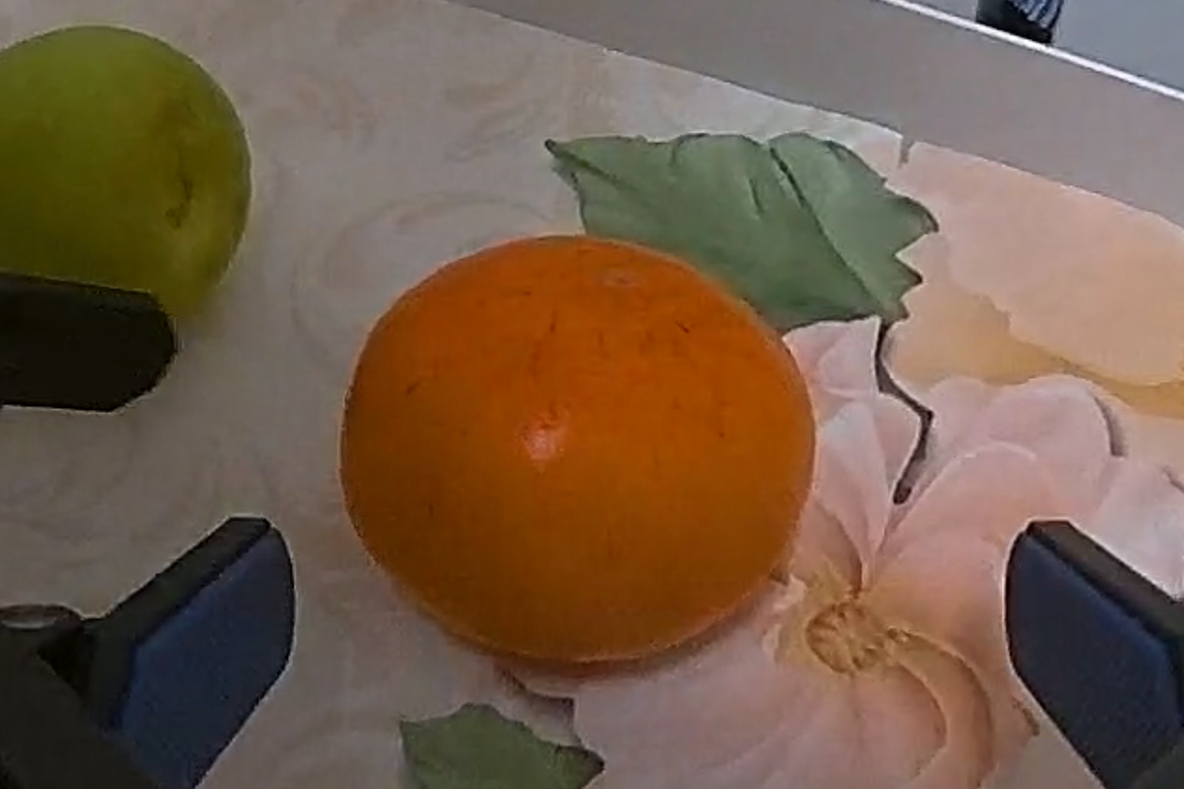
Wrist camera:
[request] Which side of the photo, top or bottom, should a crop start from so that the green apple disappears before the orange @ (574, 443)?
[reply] Top
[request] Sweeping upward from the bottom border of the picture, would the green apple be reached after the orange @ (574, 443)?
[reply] Yes
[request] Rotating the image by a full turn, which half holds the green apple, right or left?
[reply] Left
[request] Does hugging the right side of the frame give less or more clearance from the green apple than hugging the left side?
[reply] More
